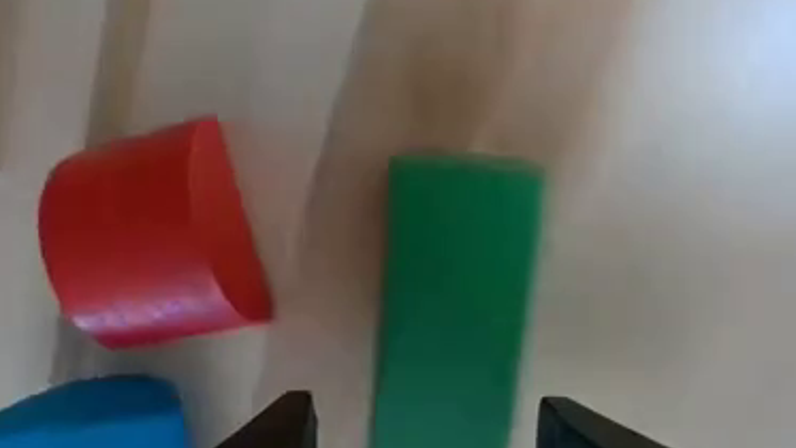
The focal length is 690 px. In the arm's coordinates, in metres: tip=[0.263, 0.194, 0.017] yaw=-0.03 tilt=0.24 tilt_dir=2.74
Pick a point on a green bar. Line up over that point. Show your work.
Green bar: at (451, 387)
Where the gripper would land: (438, 395)
Offset right in the image ≈ 0.002 m
Offset up in the image ≈ 0.002 m
Image right, in the arm's axes = (cos(yaw), sin(yaw)) = (cos(-0.03), sin(-0.03)) = (1.000, -0.030)
Image up, in the arm's axes = (-sin(yaw), cos(yaw)) = (0.030, 1.000)
Move = offset right * image right + offset up * image up = 0.002 * (1.000, -0.030) + 0.002 * (0.030, 1.000) = (0.002, 0.002) m
Goal = tip + move = (0.263, 0.194) + (0.002, 0.002) = (0.265, 0.196) m
Distance to move = sqrt(0.002^2 + 0.002^2) = 0.003 m
Lined up to begin with (within 0.02 m)? 0.003 < 0.02, so yes
